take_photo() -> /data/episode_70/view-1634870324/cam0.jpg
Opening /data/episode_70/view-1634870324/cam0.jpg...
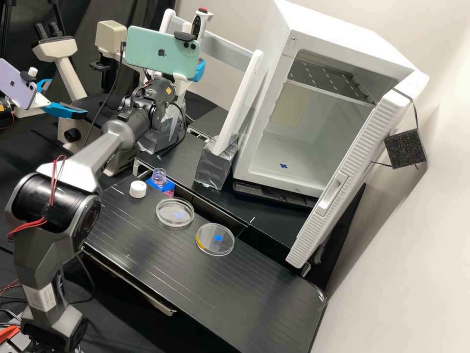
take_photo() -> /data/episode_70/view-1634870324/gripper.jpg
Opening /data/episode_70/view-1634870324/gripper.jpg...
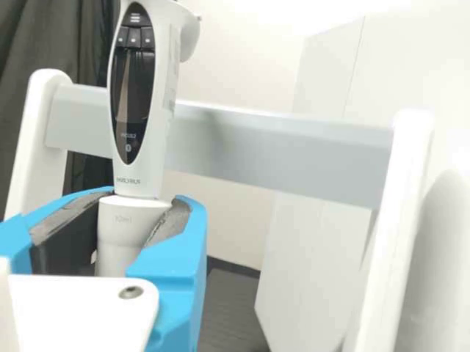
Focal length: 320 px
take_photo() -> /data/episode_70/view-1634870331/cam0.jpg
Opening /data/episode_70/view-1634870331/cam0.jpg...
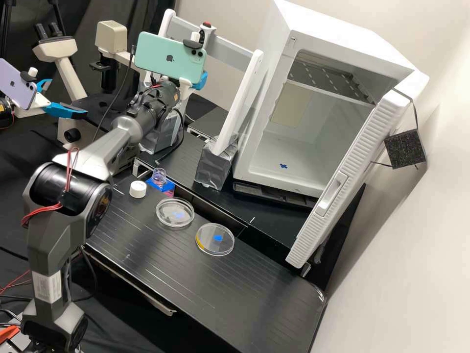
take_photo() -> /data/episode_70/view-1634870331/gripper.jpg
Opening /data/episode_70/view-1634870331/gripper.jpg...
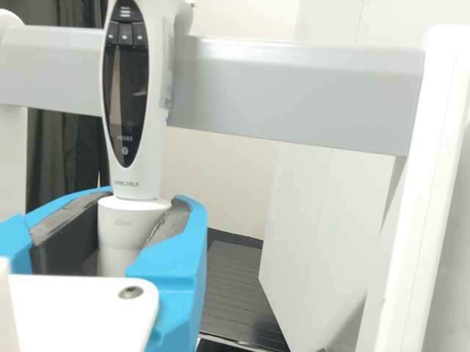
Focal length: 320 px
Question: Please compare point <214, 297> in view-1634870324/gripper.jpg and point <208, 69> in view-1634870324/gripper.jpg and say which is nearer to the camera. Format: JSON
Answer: {"estimate": "point <214, 297> in view-1634870324/gripper.jpg"}

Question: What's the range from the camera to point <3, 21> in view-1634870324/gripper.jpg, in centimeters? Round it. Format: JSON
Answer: {"estimate_cm": 85}

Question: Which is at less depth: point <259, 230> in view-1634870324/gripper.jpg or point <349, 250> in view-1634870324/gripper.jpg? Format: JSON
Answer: {"estimate": "point <349, 250> in view-1634870324/gripper.jpg"}

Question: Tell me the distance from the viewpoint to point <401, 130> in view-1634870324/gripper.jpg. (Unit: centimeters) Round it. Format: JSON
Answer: {"estimate_cm": 19}

